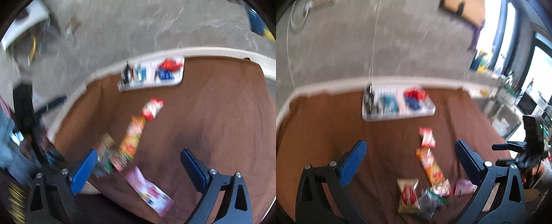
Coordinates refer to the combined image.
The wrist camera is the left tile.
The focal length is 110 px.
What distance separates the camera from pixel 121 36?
420mm

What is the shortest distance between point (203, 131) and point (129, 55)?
53.2 cm

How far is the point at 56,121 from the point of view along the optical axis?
55.8 cm

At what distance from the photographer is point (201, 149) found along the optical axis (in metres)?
0.20

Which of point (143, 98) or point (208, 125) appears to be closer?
point (208, 125)

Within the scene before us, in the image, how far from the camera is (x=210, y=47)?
0.994ft

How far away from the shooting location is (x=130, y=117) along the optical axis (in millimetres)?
352

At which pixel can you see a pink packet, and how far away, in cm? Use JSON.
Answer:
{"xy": [150, 191], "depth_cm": 17.4}

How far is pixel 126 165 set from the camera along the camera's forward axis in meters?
0.25

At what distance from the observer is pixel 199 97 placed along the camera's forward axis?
0.890 ft

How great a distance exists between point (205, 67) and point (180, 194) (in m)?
0.43

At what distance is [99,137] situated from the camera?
0.36 m

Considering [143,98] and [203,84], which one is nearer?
[203,84]

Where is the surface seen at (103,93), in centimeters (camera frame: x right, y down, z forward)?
(-19.1, -13.6, 54.8)

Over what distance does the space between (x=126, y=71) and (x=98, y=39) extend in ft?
0.99

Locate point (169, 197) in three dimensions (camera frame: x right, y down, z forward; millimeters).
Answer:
(65, 164, 166)

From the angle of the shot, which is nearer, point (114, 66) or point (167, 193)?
point (167, 193)

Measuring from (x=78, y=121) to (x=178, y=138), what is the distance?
490mm
